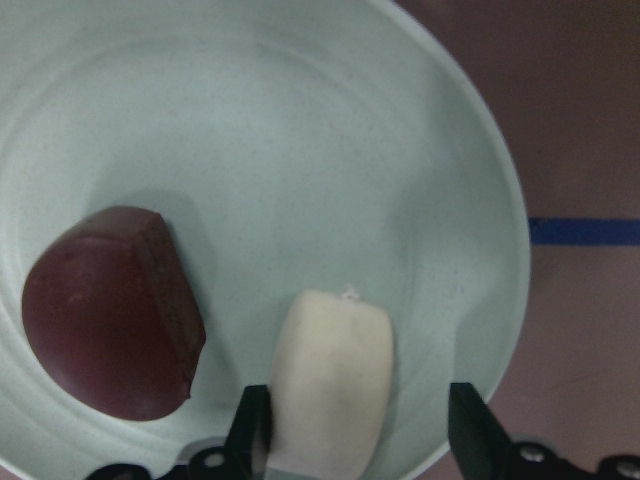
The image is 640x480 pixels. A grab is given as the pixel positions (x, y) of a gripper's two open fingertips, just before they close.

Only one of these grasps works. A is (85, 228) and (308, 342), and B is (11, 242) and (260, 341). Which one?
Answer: B

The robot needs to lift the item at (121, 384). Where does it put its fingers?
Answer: [[12, 228], [249, 370]]

